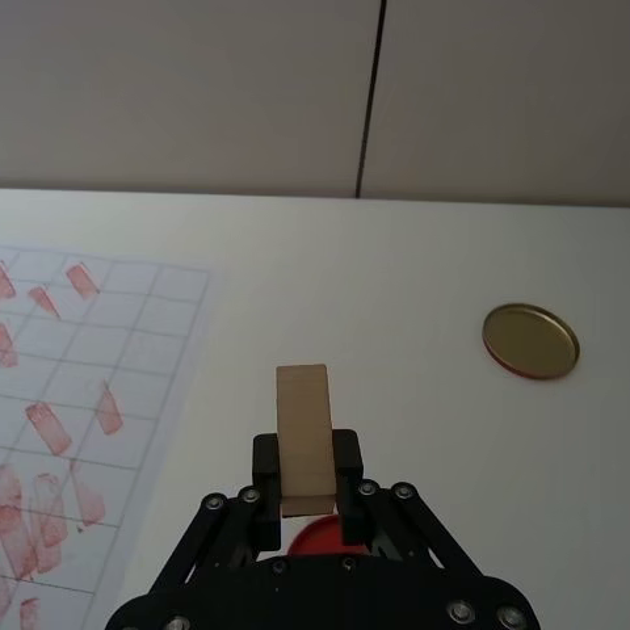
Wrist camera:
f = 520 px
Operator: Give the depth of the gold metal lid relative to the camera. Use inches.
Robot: 14.4 in
